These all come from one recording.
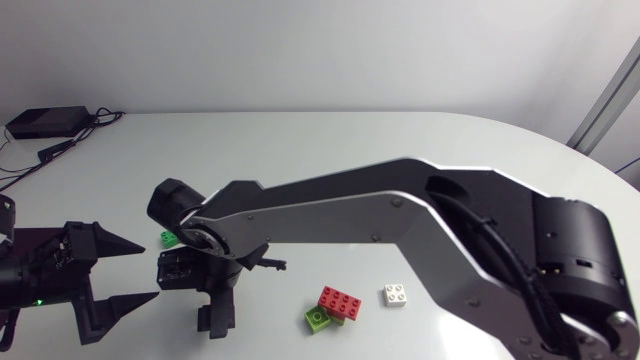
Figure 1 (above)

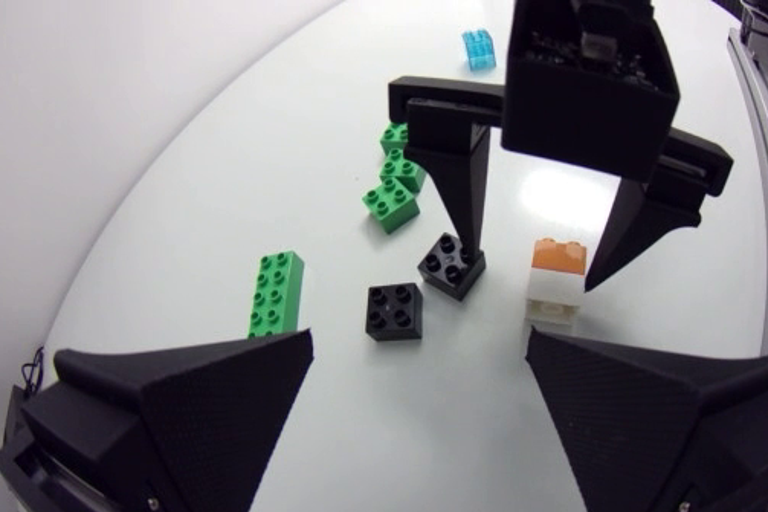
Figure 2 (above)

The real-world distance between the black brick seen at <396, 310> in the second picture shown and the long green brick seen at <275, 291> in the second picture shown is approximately 97 millimetres.
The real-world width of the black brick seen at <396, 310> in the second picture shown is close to 34 millimetres.
